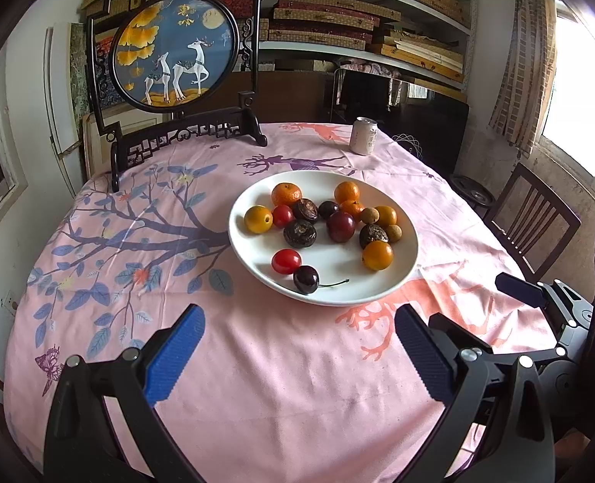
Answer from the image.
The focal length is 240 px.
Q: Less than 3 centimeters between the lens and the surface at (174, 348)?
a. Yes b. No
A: b. No
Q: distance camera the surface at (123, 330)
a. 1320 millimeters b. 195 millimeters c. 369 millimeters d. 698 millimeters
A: b. 195 millimeters
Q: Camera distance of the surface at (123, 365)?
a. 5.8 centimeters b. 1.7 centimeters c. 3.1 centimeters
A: a. 5.8 centimeters
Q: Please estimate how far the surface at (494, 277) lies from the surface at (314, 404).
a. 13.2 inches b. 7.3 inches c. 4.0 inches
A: a. 13.2 inches
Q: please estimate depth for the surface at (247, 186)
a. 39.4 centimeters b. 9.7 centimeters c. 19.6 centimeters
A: a. 39.4 centimeters
